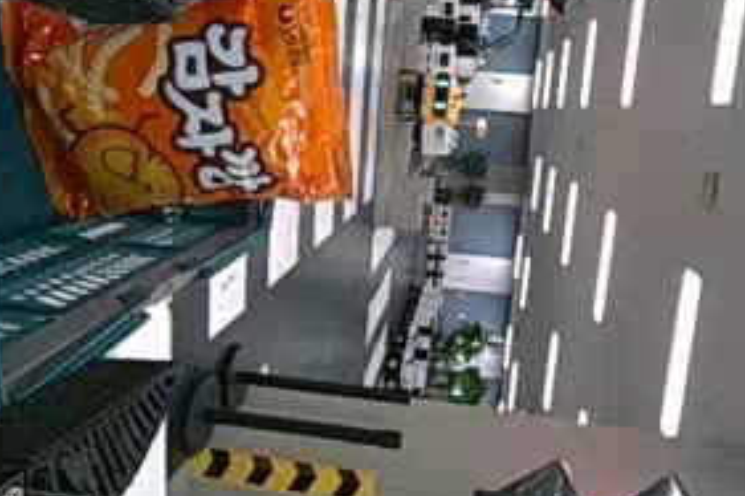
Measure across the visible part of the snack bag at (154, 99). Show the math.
True span: about 21.6 cm
Edges: (26, 114), (337, 79)
Span in the image = sqrt((337 - 26)^2 + (114 - 79)^2) = 313 px
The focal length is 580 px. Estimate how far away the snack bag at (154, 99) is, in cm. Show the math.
Depth = focal length * true span / span in the image = 580 * 21.6 / 313 = 40.0 cm
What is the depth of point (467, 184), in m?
12.697
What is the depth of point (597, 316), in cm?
638.9
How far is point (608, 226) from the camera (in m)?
6.313
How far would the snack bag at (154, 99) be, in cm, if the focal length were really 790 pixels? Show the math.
Depth = focal length * true span / span in the image = 790 * 21.6 / 313 = 54.5 cm
